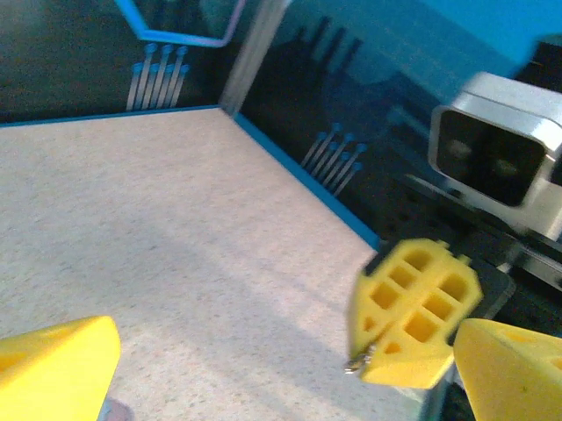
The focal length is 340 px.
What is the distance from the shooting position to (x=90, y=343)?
0.267 feet

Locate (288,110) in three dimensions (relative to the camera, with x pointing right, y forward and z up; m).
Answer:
(0.018, 0.825, 0.242)

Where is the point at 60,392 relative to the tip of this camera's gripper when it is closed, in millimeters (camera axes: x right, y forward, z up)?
(-48, -22, -4)

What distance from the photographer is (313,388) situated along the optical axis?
1.424ft

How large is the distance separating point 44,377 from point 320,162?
30.58 inches

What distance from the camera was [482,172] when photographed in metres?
0.138

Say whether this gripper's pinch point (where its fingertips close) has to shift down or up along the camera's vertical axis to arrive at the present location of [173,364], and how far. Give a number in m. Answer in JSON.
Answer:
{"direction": "down", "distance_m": 0.137}

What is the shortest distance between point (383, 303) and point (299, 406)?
0.323m

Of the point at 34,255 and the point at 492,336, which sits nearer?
the point at 492,336

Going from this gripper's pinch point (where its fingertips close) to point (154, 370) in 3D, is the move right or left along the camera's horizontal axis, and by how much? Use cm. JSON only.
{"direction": "left", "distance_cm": 13.6}

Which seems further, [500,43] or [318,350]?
[500,43]

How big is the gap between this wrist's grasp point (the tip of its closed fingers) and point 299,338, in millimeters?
413

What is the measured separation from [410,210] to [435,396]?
1.438 ft

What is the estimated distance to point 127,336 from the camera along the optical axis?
1.228 feet

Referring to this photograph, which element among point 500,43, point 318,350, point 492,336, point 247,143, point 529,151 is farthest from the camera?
point 247,143

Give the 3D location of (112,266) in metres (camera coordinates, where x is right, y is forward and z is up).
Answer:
(-0.210, 0.425, -0.070)

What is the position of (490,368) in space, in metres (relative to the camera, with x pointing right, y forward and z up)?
(0.049, 0.078, -0.037)

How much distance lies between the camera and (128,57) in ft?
1.983

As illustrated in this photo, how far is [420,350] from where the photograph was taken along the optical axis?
0.433 ft

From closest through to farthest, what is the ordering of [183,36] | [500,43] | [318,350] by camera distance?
1. [318,350]
2. [500,43]
3. [183,36]

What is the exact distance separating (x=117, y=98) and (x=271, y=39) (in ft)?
1.229

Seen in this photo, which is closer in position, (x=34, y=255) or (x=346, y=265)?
(x=34, y=255)

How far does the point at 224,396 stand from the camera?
377mm

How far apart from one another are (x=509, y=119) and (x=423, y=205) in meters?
0.066

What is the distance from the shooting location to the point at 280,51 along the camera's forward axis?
79.0 cm

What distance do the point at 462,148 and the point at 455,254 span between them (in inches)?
1.86

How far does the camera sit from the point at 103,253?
43.0cm
